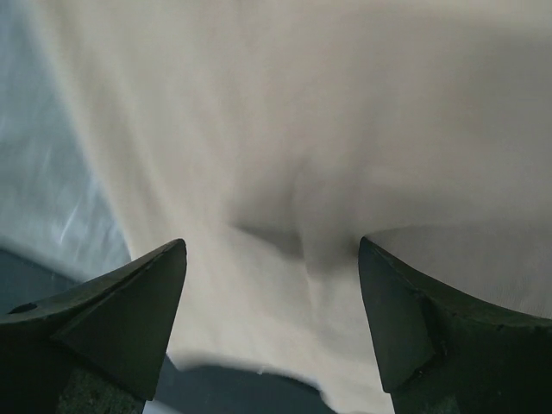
Prompt: How long is a straight line from the fingertips to the tan cloth at (269, 133)? Roughly is fine.
Response: The distance separating the tan cloth at (269, 133) from the fingertips is 5 cm.

